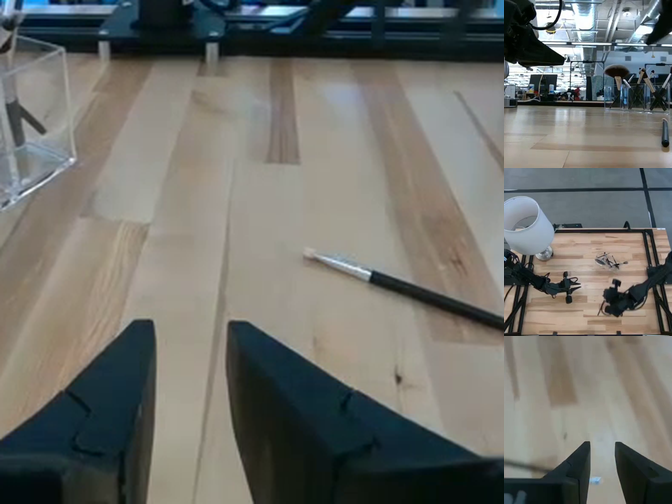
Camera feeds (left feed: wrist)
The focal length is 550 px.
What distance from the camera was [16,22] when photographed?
0.910 ft

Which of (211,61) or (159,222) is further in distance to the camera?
(211,61)

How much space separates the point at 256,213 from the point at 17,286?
14.7 cm

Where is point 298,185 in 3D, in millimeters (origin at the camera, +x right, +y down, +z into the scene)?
(28, -43, 369)

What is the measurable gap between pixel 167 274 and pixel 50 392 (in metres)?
0.09

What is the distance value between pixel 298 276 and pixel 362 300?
3.3 centimetres

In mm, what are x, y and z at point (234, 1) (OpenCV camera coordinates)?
(-21, -266, 590)

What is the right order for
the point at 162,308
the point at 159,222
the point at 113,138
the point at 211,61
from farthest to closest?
the point at 211,61 → the point at 113,138 → the point at 159,222 → the point at 162,308

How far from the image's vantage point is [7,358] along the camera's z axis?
0.23 meters

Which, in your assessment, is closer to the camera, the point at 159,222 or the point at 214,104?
the point at 159,222

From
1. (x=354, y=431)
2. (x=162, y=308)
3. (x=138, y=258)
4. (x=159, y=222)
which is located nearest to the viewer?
(x=354, y=431)

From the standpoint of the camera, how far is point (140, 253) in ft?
0.99

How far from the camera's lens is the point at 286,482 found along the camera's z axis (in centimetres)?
7.7

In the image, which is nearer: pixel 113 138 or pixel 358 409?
pixel 358 409

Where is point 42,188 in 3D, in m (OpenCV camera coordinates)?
(-0.138, -0.042, 0.346)

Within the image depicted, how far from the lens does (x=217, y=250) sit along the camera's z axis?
30.7 centimetres

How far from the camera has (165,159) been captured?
38.7 cm

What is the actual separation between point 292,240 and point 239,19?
0.35 m

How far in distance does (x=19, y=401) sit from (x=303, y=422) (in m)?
0.18

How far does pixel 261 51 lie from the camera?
1.850 feet

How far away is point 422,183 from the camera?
379 millimetres

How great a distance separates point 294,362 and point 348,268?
21.5cm

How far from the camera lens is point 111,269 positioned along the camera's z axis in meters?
0.29
